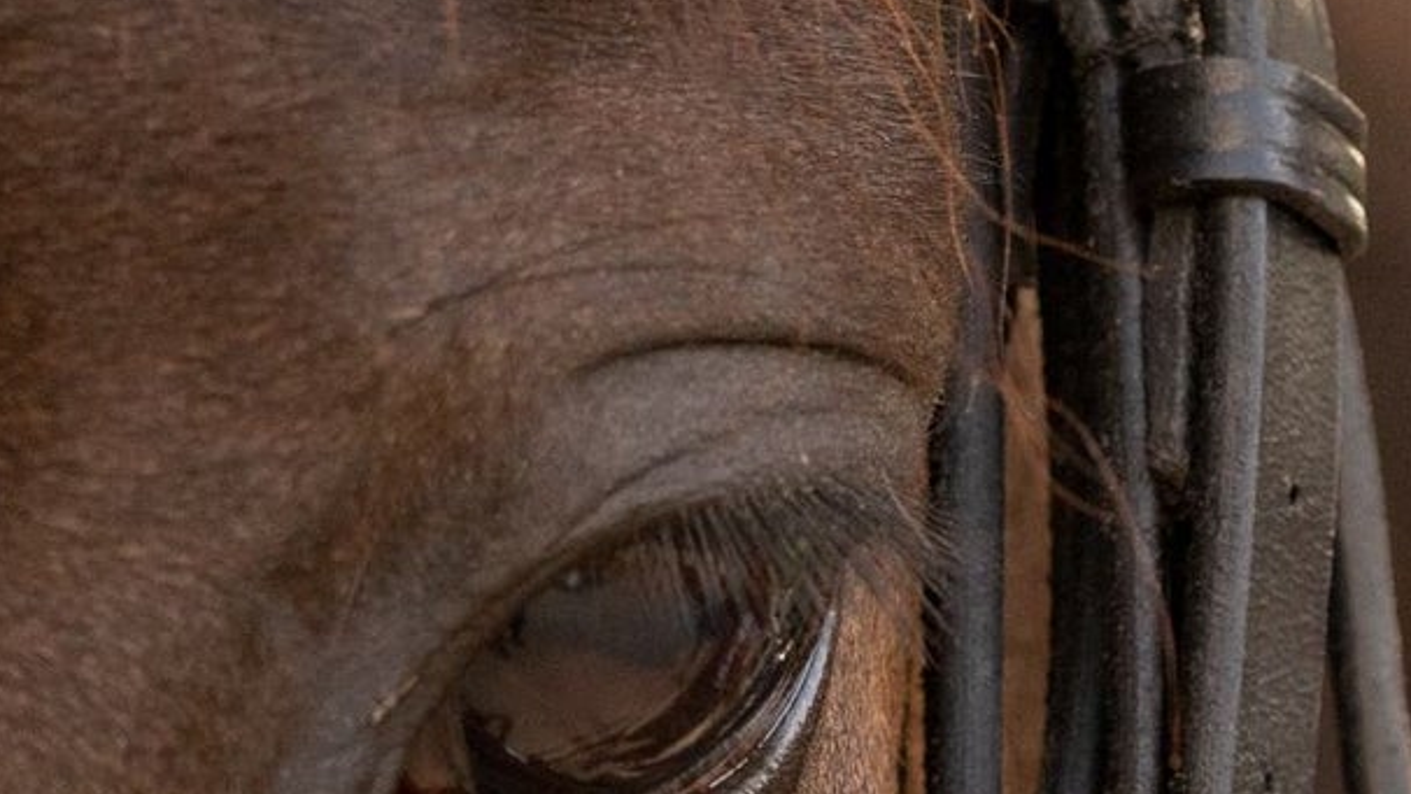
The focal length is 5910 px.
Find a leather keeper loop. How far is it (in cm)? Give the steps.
Position in the image: (1246, 140)
Edges: (1121, 96), (1360, 175)
Span in the image = sqrt((1360 - 1121)^2 + (175 - 96)^2) = 252 px
True span ≈ 1.9 cm
Distance from the camera = focal length * true span / span in the image = 5910 * 1.9 / 252 = 44.6 cm
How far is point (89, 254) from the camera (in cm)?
38.9
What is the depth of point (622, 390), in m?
0.402
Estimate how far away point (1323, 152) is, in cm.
45.7
